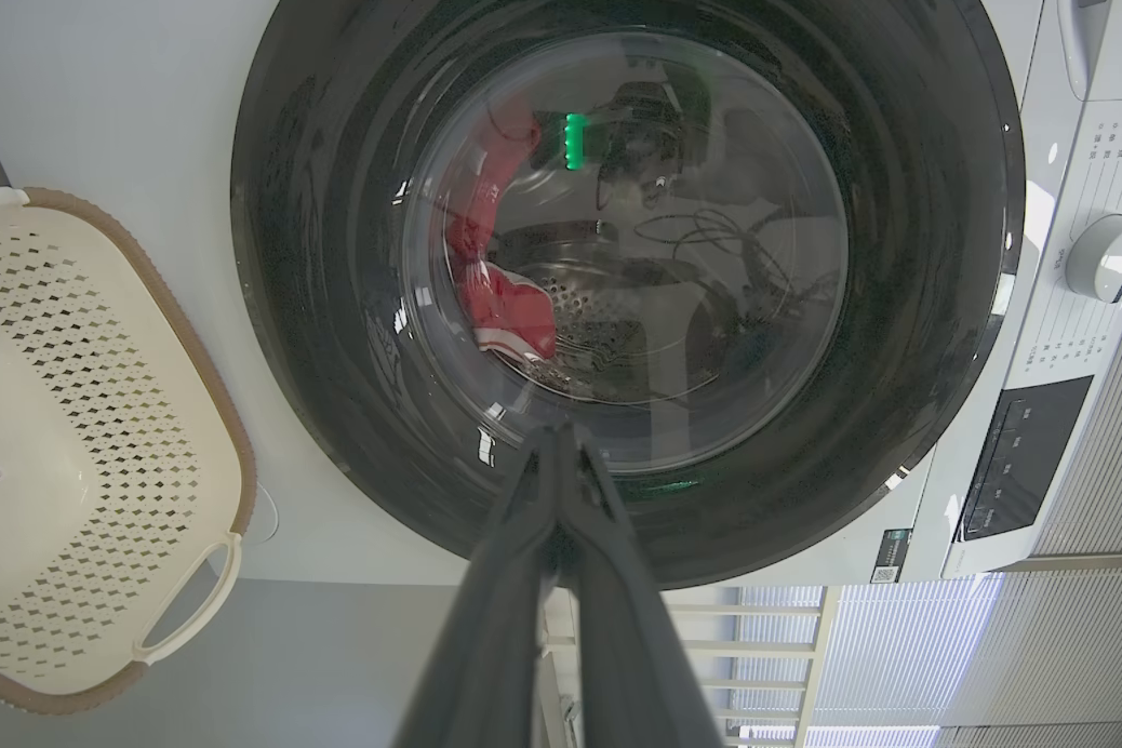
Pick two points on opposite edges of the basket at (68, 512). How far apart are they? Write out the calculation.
True span: about 29.3 cm
Edge pixels: (68, 196), (68, 711)
Span in pixels = 711 - 196 = 515 px
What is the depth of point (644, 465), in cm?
38.5
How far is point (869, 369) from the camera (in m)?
0.315
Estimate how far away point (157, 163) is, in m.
0.324
